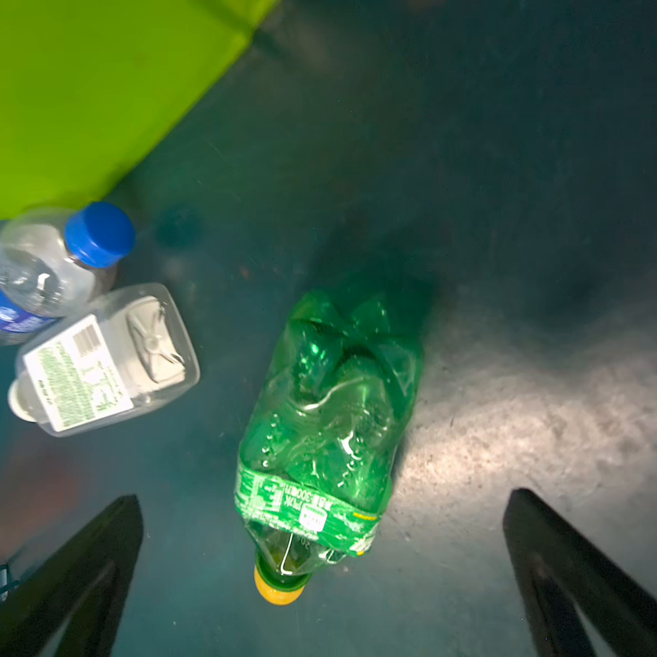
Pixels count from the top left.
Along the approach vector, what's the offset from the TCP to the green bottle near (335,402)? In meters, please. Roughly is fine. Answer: Around 0.04 m forward.
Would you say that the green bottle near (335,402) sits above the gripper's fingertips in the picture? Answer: Yes.
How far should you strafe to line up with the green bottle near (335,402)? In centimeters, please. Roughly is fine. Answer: Best guess: 1 cm right.
